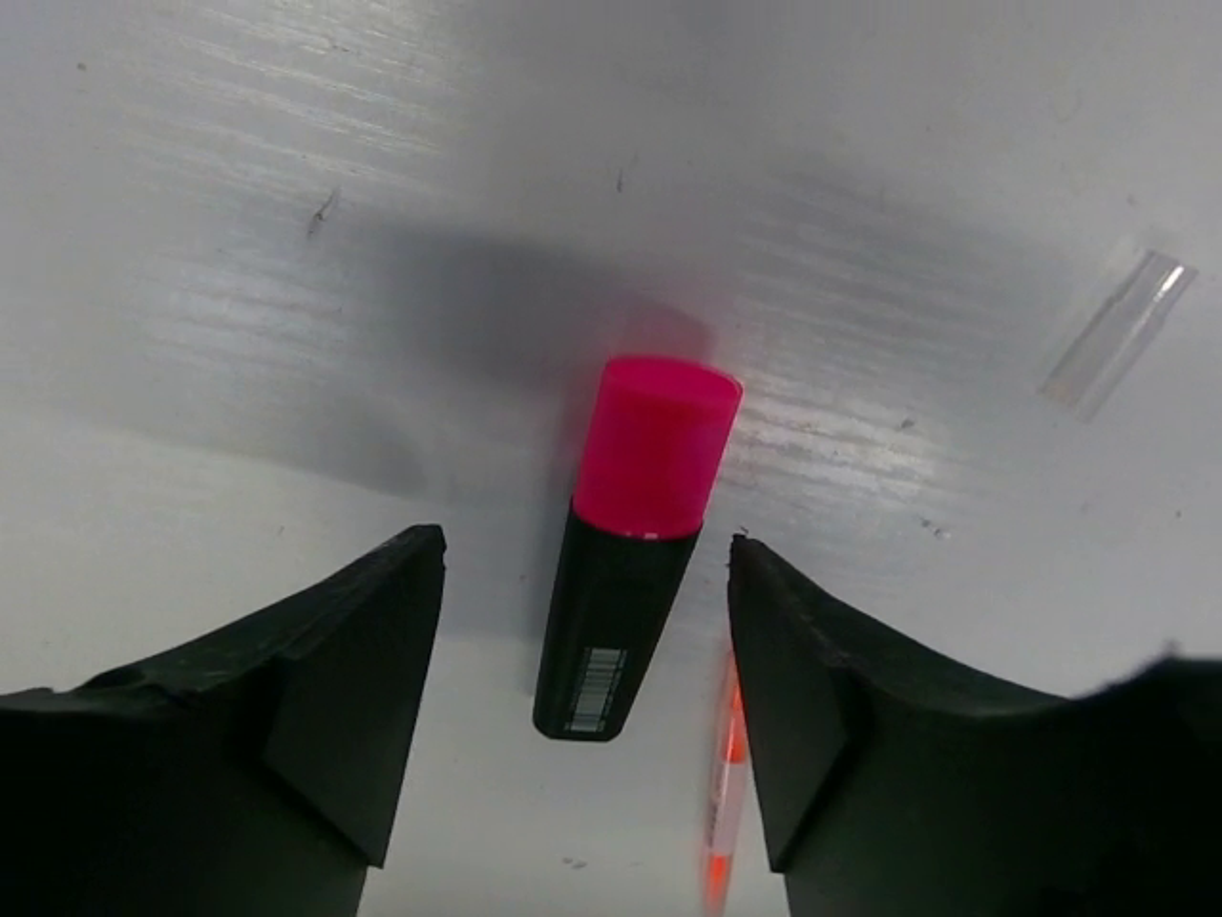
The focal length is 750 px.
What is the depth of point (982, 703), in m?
0.07
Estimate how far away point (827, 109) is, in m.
0.12
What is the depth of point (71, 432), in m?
0.14
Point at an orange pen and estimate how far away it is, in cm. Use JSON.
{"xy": [728, 793], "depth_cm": 22.5}
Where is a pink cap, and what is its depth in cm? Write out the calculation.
Position in the image: (663, 411)
Edge pixels: (636, 535), (678, 360)
Apparent size = √((678 − 636)² + (535 − 360)²) = 180 px
Actual size ≈ 3.5 cm
Depth = focal length × actual size ÷ apparent size = 750 × 3.5 ÷ 180 = 14.6 cm
